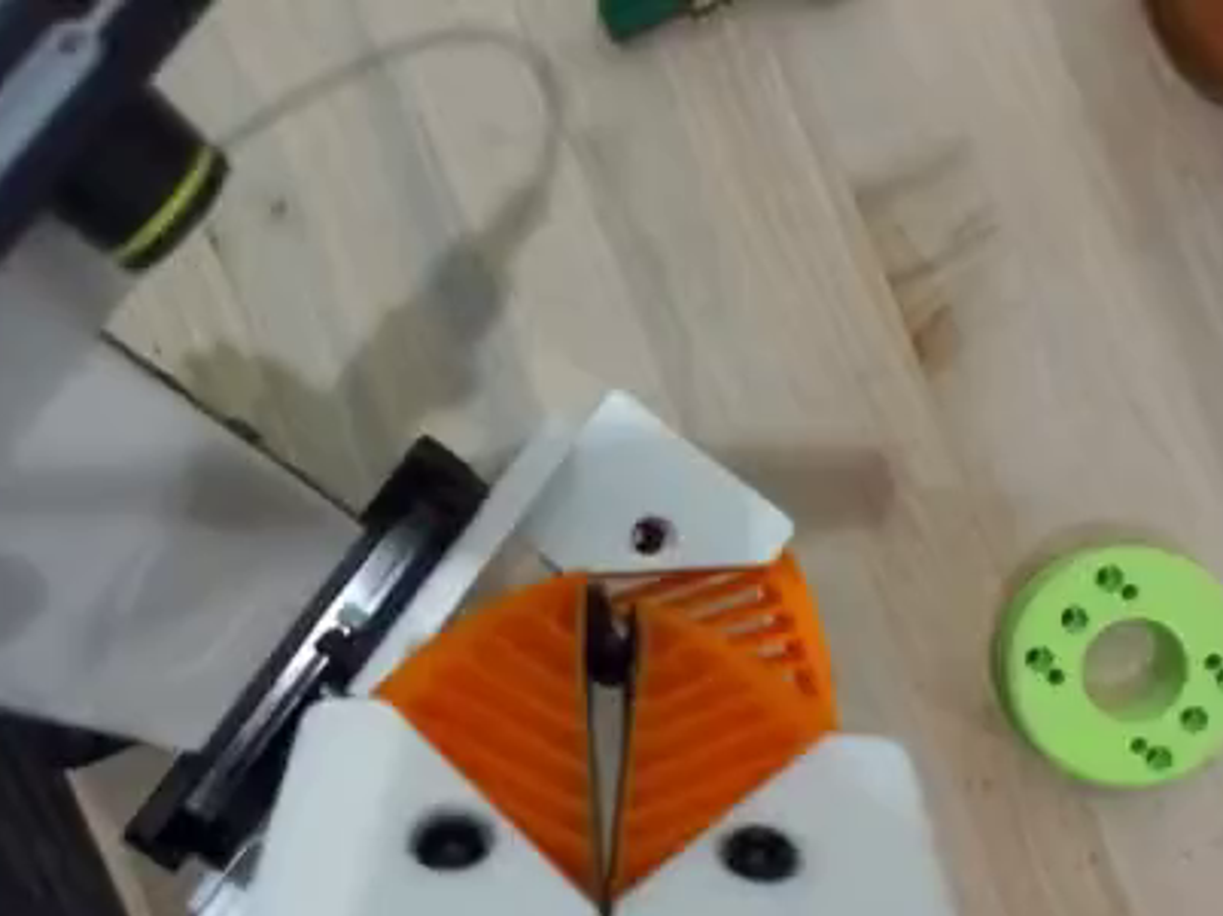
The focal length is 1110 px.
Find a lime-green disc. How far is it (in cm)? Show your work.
Position in the image: (1142, 728)
Edges: (1124, 546), (1124, 786)
Span in pixels = 786 − 546 = 240 px
Physical span ≈ 8.8 cm
Distance from the camera = focal length × physical span ÷ span in pixels = 1110 × 8.8 ÷ 240 = 40.7 cm
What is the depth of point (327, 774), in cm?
14.9
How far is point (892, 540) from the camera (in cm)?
42.2
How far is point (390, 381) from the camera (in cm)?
41.9
